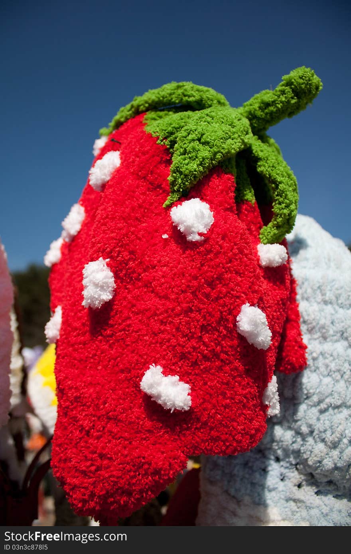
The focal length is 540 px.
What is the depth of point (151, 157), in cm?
37.8
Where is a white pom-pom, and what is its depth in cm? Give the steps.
Position in the image: (97, 283)
Edge pixels: (95, 308), (99, 258)
Size in pixels = sqrt((99 - 95)^2 + (308 - 258)^2) = 50 px
Actual size ≈ 3.4 cm
Distance from the camera = focal length * actual size / size in pixels = 540 * 3.4 / 50 = 36.7 cm
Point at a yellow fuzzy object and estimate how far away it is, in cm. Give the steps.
Position in the image: (44, 388)
Edge pixels: (48, 346), (50, 433)
Size in pixels = sqrt((50 - 48)^2 + (433 - 346)^2) = 87 px
Actual size ≈ 9.2 cm
Distance from the camera = focal length * actual size / size in pixels = 540 * 9.2 / 87 = 57.1 cm
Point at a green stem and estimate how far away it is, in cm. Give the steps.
Position in the image: (282, 100)
Edge pixels: (249, 120), (318, 77)
Size in pixels = sqrt((318 - 249)^2 + (120 - 77)^2) = 81 px
Actual size ≈ 5.8 cm
Distance from the camera = focal length * actual size / size in pixels = 540 * 5.8 / 81 = 38.7 cm
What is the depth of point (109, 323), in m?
0.366
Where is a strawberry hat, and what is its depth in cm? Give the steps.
Position in the image: (174, 293)
Edge pixels: (115, 522), (221, 97)
Size in pixels = sqrt((221 - 115)^2 + (522 - 97)^2) = 438 px
Actual size ≈ 29.3 cm
Distance from the camera = focal length * actual size / size in pixels = 540 * 29.3 / 438 = 36.1 cm
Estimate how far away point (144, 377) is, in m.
0.345
